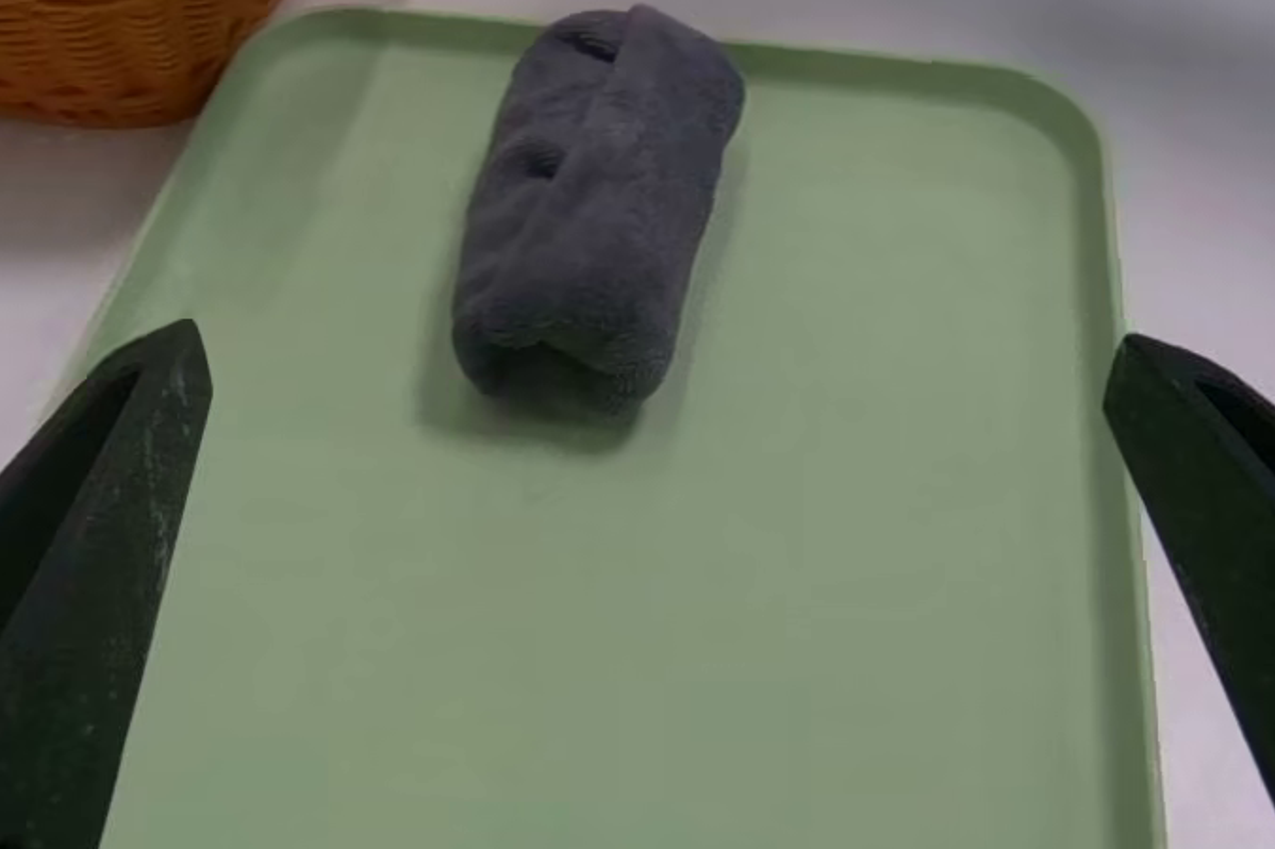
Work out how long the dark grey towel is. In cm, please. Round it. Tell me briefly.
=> It comes to about 11 centimetres.
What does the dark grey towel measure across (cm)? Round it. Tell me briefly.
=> About 6 centimetres, judging by the image.
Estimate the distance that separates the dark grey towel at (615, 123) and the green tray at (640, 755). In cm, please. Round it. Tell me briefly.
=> Around 15 centimetres.
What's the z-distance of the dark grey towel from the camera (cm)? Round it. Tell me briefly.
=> Close to 30 centimetres.
